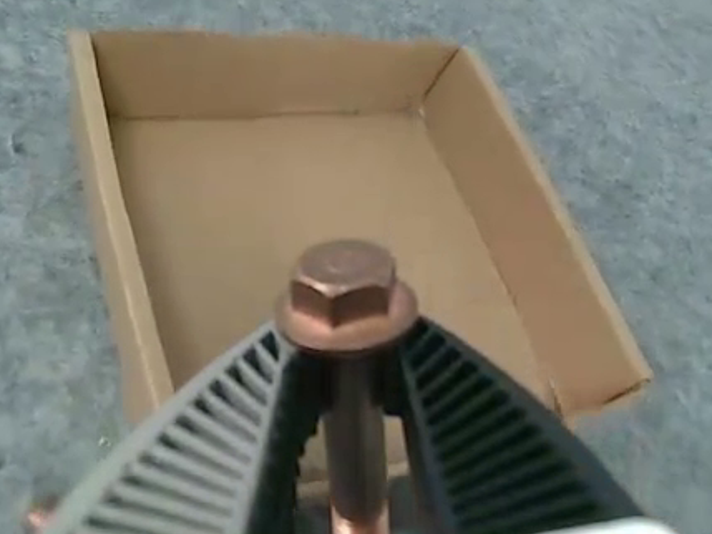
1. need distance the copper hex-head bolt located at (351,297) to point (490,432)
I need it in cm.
2.7 centimeters
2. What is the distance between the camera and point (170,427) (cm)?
10.0 centimeters
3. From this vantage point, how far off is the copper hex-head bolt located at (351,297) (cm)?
10.8 centimeters
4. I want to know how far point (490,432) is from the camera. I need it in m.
0.099 meters
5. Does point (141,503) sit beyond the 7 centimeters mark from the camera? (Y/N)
Y
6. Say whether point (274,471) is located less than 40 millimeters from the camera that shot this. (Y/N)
N
